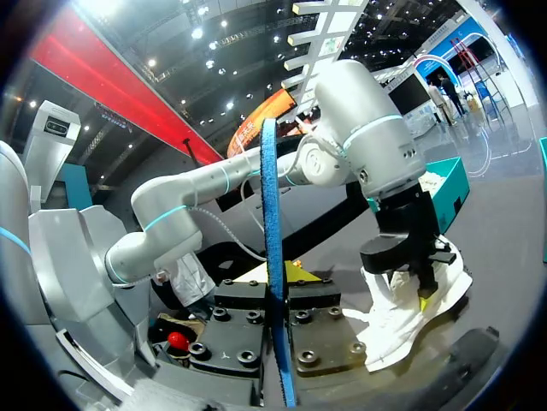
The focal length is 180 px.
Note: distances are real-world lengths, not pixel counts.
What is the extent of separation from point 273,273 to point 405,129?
0.21 metres

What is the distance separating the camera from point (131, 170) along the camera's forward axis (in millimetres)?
5276

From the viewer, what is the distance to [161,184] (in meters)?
0.34

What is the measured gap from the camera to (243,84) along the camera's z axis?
5.29 m

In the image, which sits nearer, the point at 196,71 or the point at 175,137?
the point at 196,71

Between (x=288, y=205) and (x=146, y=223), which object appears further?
(x=288, y=205)

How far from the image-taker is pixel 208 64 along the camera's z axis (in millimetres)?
4024

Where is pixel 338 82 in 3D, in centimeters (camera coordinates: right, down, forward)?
(7.7, -14.6, 18.9)

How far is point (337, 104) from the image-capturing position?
201 millimetres

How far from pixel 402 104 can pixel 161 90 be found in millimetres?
8461

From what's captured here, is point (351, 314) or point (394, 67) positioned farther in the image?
point (394, 67)

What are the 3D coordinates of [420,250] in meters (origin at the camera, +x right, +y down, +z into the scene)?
(0.166, 0.062, 0.156)

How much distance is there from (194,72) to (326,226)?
5.39 meters

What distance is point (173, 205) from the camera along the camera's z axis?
0.35 meters

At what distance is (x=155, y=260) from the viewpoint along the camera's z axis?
1.000 ft

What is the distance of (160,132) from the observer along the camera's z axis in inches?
190.02

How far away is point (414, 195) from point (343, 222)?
110.41 inches

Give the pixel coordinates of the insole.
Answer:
(271,248)
